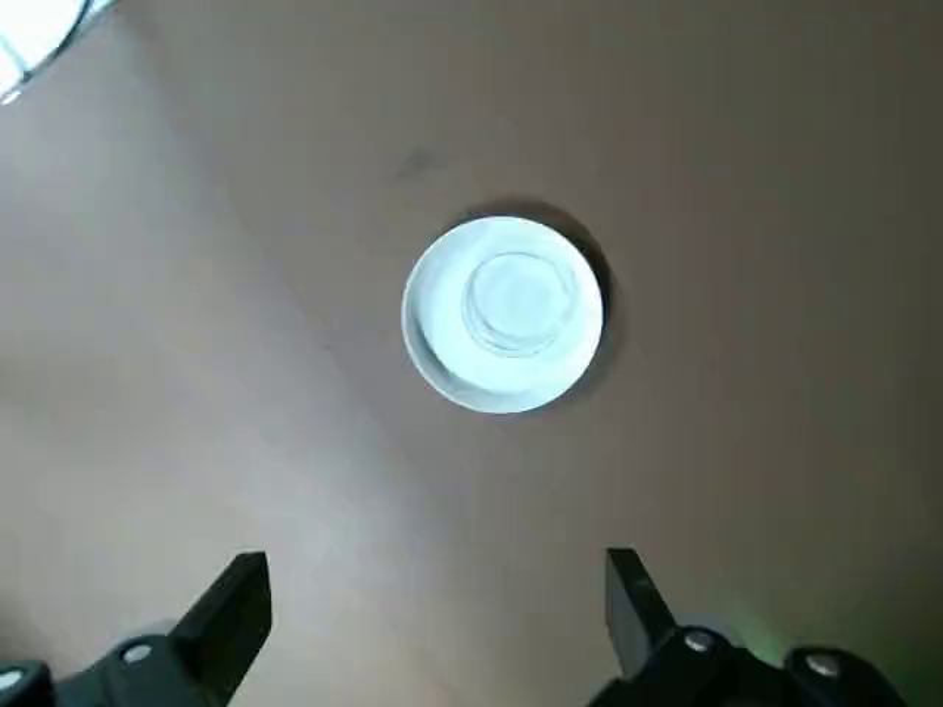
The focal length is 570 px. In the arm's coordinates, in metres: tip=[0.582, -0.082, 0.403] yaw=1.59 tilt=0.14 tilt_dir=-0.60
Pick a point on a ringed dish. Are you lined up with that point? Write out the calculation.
Ringed dish: at (504, 312)
Going straight down, the gripper lands at: (499, 319)
Offset right in the image ≈ 0.005 m
Offset up in the image ≈ 0.007 m
Image right, in the arm's axes = (cos(yaw), sin(yaw)) = (cos(1.59), sin(1.59)) = (-0.019, 1.000)
Image up, in the arm's axes = (-sin(yaw), cos(yaw)) = (-1.000, -0.019)
Move = offset right * image right + offset up * image up = 0.005 * (-0.019, 1.000) + 0.007 * (-1.000, -0.019) = (-0.007, 0.005) m
Goal = tip + move = (0.582, -0.082) + (-0.007, 0.005) = (0.575, -0.077) m
Length of the move = sqrt((-0.007)^2 + 0.005^2) = 0.009 m
Lined up (within 0.02 m)? 0.009 < 0.02, so yes
